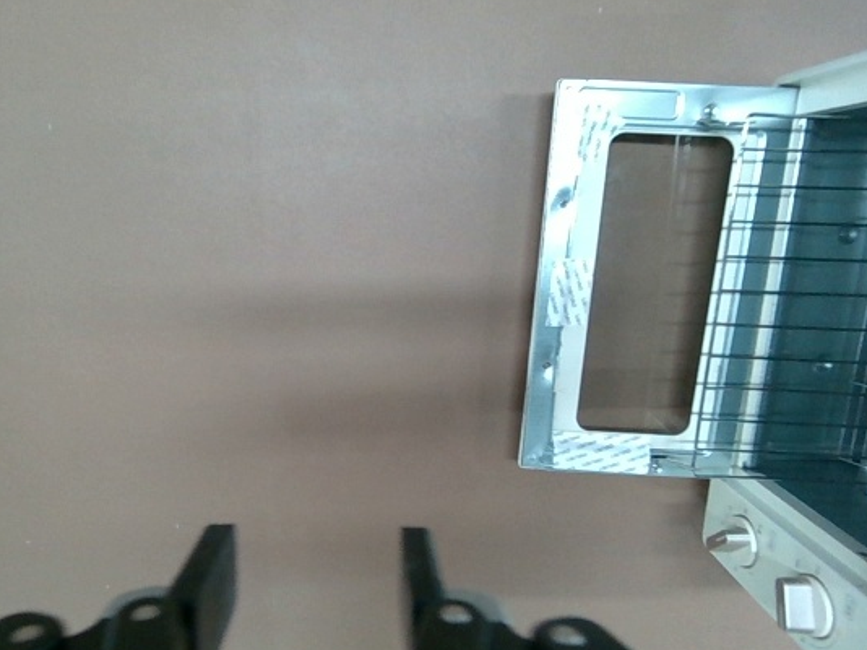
Measured at the fingertips, my distance to the round knob at (731, 541) is 417 mm.
